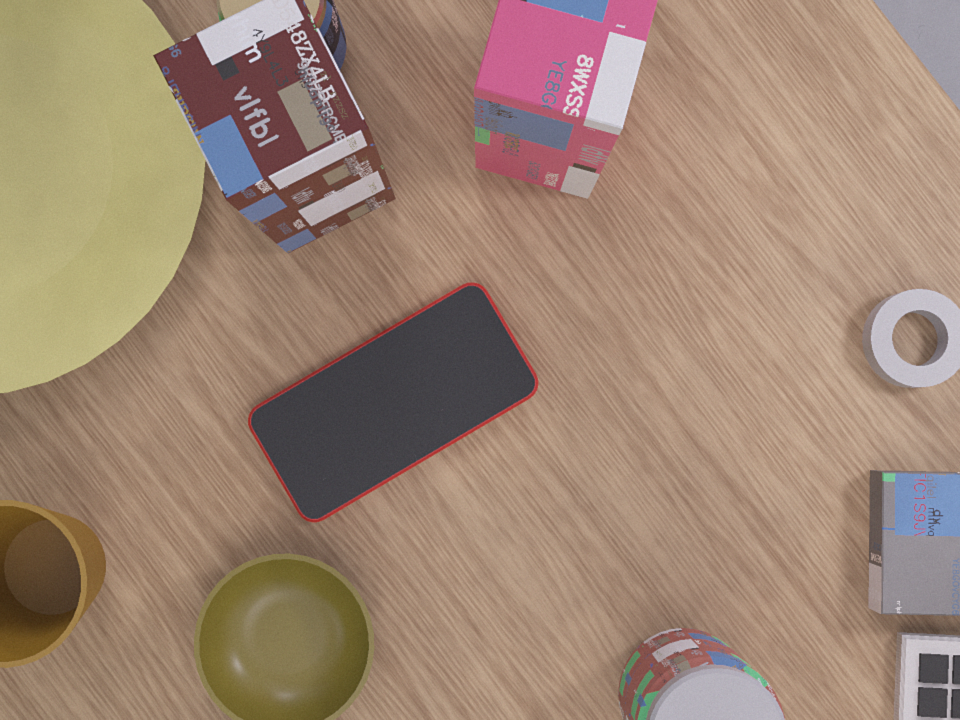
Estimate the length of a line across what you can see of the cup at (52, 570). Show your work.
Physical size ~ 7.1 cm
Edge pixels: (52, 650), (53, 511)
Size in pixels = sqrt((53 - 52)**2 + (650 - 511)**2) = 139 px
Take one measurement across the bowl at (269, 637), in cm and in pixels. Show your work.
Physical size ~ 9.9 cm
Edge pixels: (194, 637), (373, 637)
Size in pixels = 373 - 194 = 179 px
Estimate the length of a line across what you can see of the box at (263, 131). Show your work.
Physical size ~ 6.9 cm
Edge pixels: (207, 160), (348, 90)
Size in pixels = sqrt((348 - 207)**2 + (160 - 90)**2) = 157 px
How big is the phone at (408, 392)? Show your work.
Physical size ~ 15.7 cm
Edge pixels: (275, 471), (511, 332)
Size in pixels = sqrt((511 - 275)**2 + (471 - 332)**2) = 274 px
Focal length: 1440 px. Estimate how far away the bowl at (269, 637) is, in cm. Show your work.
Depth = focal length * physical size / size in pixels = 1440 * 9.9 / 179 = 79.6 cm
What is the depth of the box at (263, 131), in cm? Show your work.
Depth = focal length * physical size / size in pixels = 1440 * 6.9 / 157 = 63.3 cm
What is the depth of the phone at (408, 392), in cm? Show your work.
Depth = focal length * physical size / size in pixels = 1440 * 15.7 / 274 = 82.5 cm
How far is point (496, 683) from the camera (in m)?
0.826
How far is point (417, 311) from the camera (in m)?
0.828
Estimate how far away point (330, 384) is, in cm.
82.4
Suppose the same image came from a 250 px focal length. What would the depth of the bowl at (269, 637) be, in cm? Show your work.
Depth = focal length * physical size / size in pixels = 250 * 9.9 / 179 = 13.8 cm
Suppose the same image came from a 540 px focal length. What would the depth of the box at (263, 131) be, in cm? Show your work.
Depth = focal length * physical size / size in pixels = 540 * 6.9 / 157 = 23.7 cm
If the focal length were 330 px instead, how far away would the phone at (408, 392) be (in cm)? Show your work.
Depth = focal length * physical size / size in pixels = 330 * 15.7 / 274 = 18.9 cm
